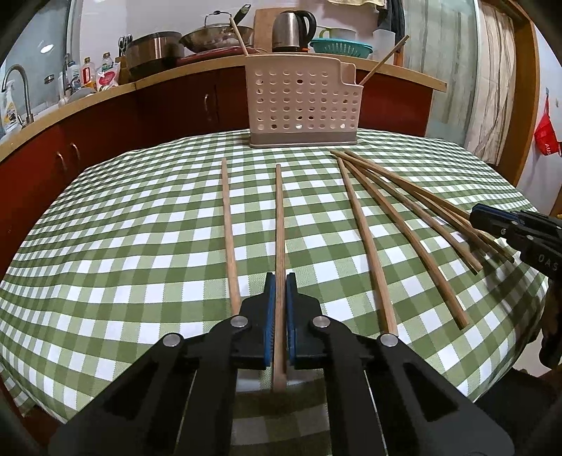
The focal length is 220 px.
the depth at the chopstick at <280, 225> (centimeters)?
17.2

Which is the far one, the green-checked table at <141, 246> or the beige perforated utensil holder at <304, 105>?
beige perforated utensil holder

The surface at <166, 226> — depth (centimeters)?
17.6

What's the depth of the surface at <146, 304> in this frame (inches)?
4.5

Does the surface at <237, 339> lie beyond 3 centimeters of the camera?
yes

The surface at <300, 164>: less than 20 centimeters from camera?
no

